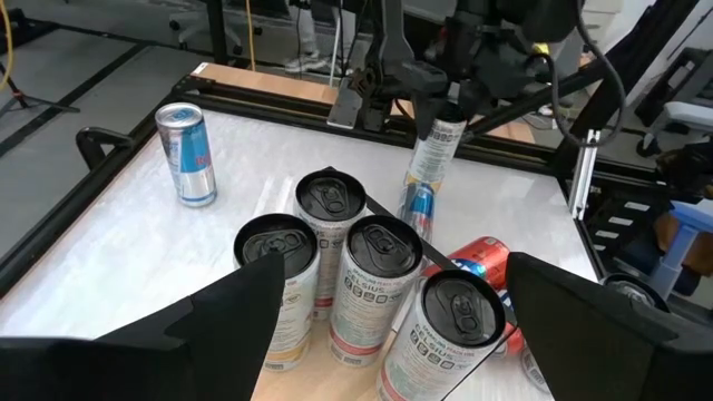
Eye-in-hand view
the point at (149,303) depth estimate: 39 cm
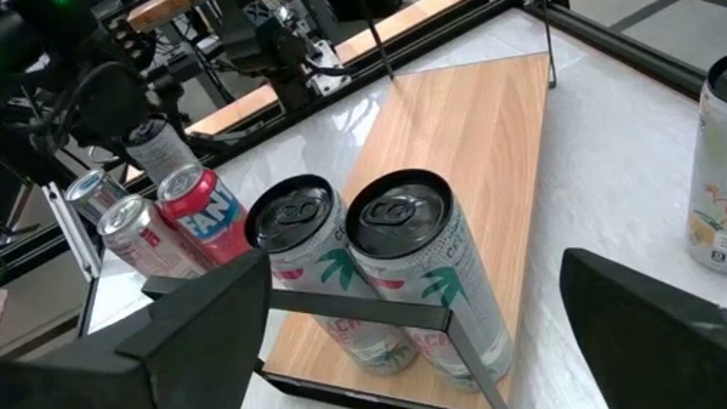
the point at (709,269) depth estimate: 34 cm
